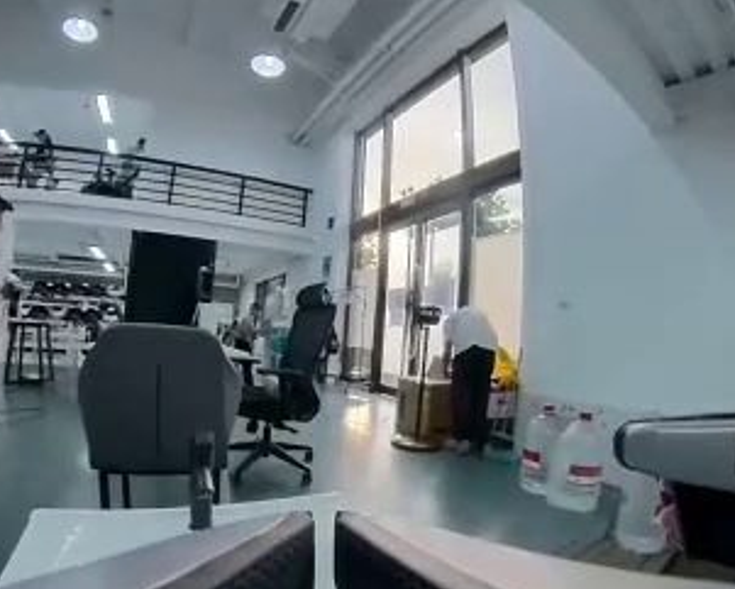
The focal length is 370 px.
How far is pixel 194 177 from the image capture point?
5947 millimetres

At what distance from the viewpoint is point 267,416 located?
1898 mm

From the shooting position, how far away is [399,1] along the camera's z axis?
4.459 meters

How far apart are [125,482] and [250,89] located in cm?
696.2

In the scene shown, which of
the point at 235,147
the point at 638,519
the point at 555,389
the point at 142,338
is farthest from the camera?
the point at 235,147

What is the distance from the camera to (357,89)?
551.2 cm

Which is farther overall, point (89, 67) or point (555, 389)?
point (89, 67)

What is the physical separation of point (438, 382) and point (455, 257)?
1.727 metres

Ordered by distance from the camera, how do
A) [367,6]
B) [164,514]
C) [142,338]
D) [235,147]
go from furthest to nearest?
1. [235,147]
2. [367,6]
3. [142,338]
4. [164,514]

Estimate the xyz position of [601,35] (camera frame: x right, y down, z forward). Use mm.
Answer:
(1192, -1300, 1535)

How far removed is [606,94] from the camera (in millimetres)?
2504

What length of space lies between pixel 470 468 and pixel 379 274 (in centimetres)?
334.2

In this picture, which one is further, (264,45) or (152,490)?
(264,45)

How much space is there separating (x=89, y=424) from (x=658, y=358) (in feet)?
9.685

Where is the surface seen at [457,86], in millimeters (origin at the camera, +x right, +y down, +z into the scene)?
(1202, -2684, 4500)

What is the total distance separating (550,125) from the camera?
2962mm

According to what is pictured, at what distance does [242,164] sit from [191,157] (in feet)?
3.065

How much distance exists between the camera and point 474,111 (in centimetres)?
422.8

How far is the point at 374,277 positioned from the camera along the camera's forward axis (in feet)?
17.892

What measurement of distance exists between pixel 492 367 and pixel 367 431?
3.939 feet

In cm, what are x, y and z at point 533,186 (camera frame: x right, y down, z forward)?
(144.2, -93.9, 309.1)

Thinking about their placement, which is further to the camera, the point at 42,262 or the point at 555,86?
the point at 42,262

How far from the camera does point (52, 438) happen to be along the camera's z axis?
1.867 m
